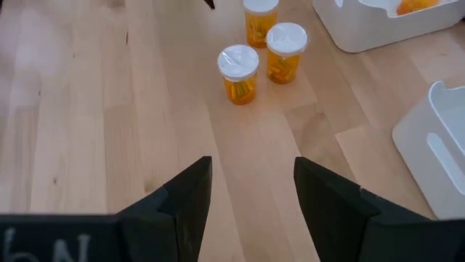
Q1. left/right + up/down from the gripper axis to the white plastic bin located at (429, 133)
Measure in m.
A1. 0.171 right, 0.023 down

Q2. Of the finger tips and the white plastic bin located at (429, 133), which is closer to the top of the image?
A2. the white plastic bin located at (429, 133)

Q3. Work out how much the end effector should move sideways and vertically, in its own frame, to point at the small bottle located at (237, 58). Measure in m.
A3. 0.006 left, 0.039 up

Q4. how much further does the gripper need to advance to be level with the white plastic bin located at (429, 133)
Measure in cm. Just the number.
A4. 10.7

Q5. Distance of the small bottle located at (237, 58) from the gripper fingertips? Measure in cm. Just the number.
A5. 17.5

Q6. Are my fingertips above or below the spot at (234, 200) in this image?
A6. above

